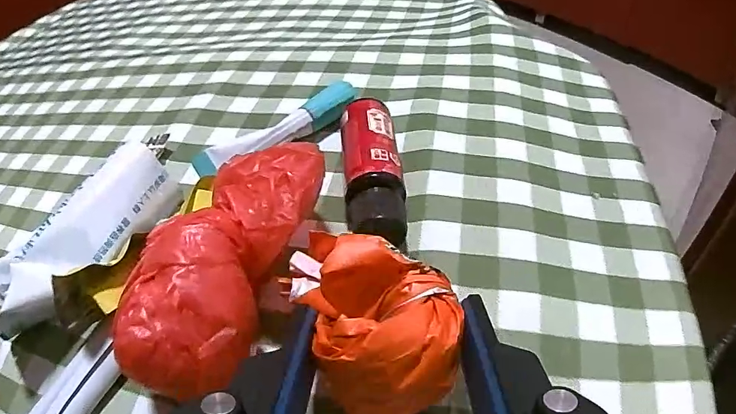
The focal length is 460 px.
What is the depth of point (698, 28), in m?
1.215
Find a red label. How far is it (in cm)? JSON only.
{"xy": [365, 129], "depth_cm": 18.7}
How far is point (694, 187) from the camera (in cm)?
105.5
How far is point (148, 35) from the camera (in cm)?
35.6
